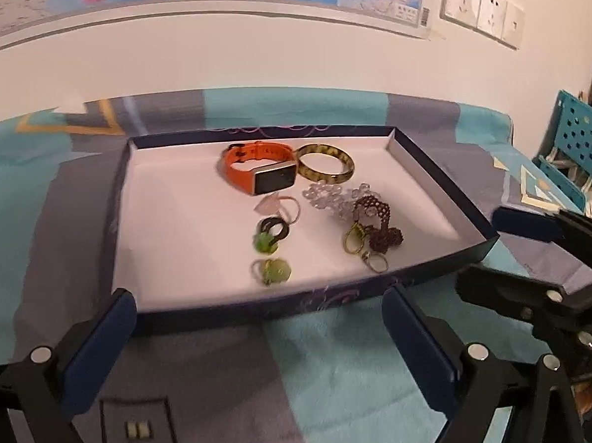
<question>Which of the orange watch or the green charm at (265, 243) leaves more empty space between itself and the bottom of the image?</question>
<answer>the orange watch</answer>
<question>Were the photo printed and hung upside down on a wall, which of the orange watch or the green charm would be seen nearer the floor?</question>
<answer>the orange watch</answer>
